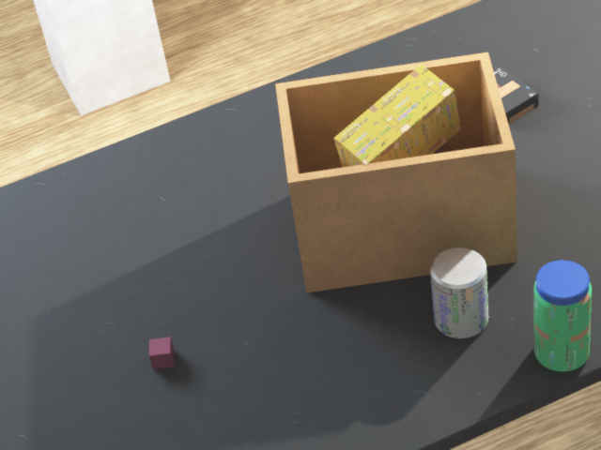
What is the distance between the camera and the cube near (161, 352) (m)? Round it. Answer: about 2.1 m
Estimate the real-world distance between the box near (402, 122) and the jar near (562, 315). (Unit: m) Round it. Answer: about 0.3 m
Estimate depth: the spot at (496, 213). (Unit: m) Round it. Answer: about 2.1 m
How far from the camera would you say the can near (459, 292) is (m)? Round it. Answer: about 2.0 m
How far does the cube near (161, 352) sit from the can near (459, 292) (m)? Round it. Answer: about 0.4 m
